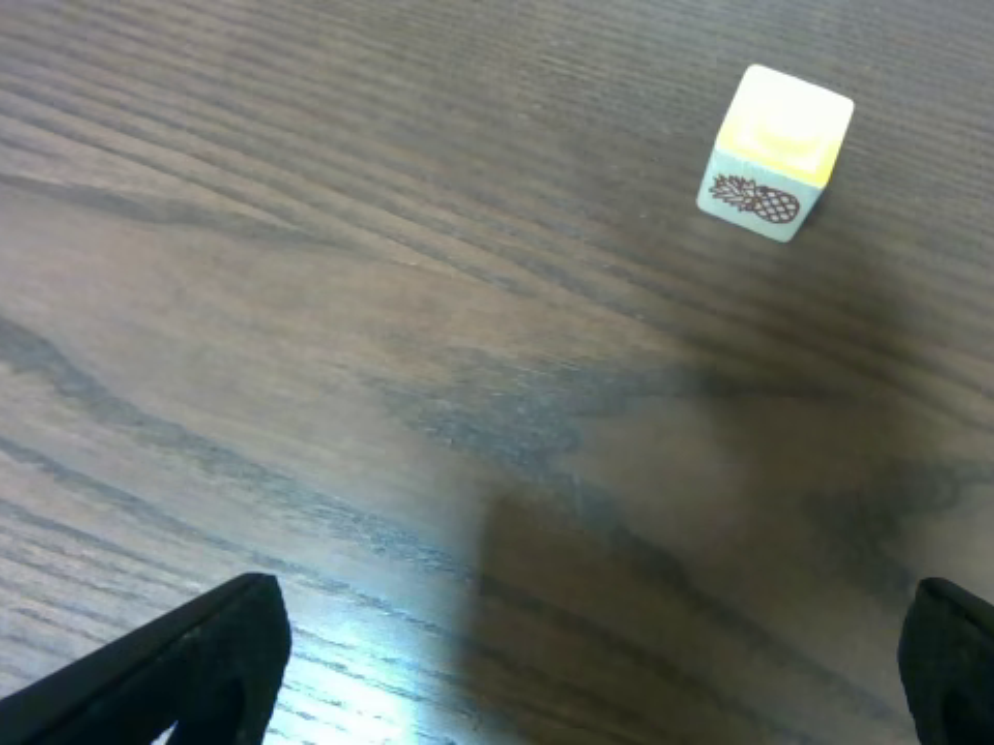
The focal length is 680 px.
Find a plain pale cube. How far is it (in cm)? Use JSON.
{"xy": [787, 116], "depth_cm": 17.1}
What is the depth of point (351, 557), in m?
0.17
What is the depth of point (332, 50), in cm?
21.1
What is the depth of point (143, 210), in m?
0.19
